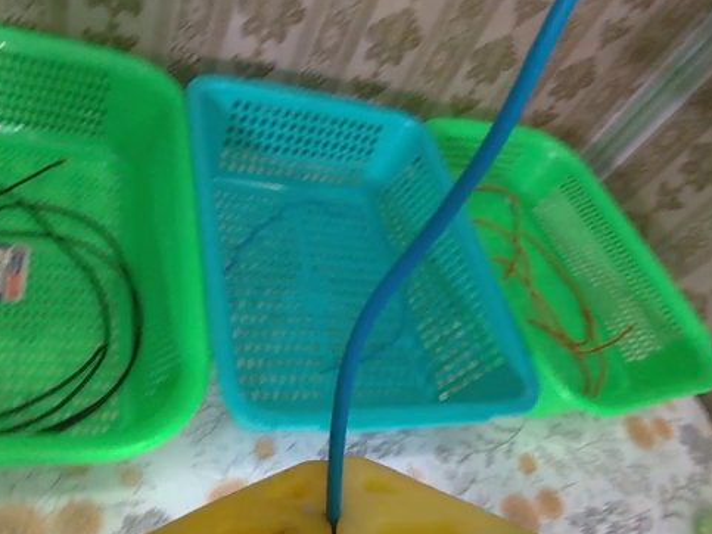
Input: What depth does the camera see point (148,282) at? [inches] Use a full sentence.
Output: The estimated depth of point (148,282) from the camera is 18 inches.
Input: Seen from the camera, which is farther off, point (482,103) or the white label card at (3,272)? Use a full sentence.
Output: Given point (482,103) and the white label card at (3,272), the farther one from the lens is point (482,103).
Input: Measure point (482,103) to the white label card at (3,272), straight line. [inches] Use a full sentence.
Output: Between point (482,103) and the white label card at (3,272), the distance is 23 inches.
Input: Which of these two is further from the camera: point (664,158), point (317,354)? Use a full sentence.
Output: Between point (664,158) and point (317,354), the one lying at greater depth is point (664,158).
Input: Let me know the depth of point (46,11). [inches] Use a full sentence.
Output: From where the picture was taken, point (46,11) is about 19 inches away.
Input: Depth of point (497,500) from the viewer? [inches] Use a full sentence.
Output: The range from the camera to point (497,500) is 20 inches.
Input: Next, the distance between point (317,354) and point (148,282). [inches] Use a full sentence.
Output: Point (317,354) and point (148,282) sit about 6 inches from each other.
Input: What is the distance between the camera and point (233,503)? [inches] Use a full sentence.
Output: The range from the camera to point (233,503) is 3 inches.
